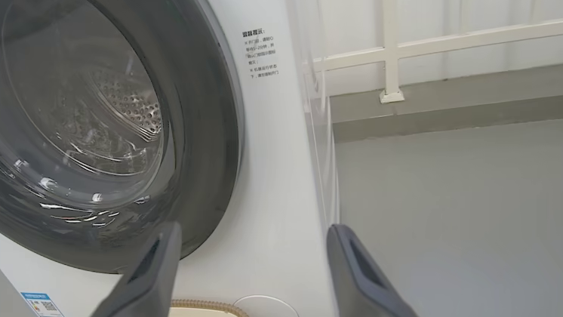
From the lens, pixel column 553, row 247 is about 70 cm away.
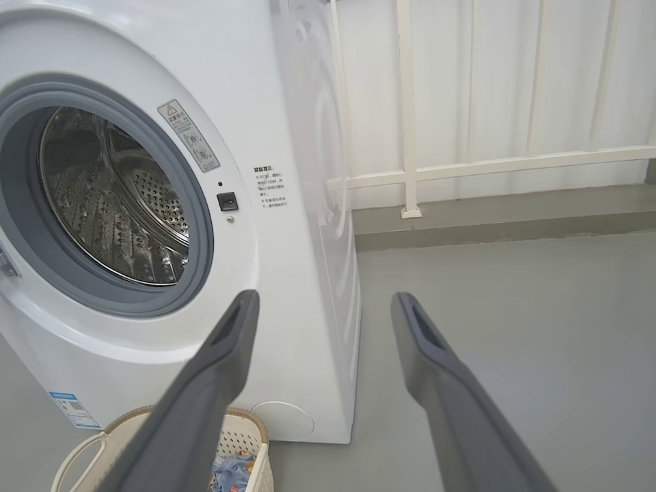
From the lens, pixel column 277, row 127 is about 32 cm away.
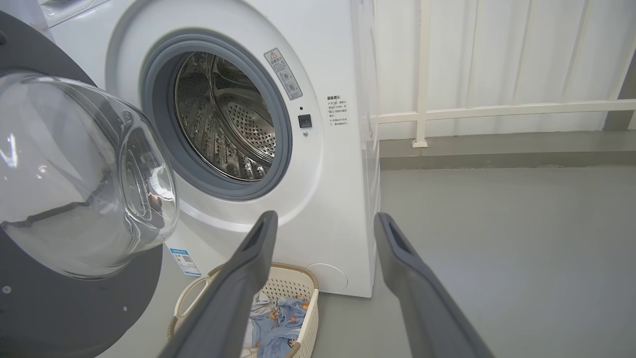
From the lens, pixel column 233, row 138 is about 81 cm away.
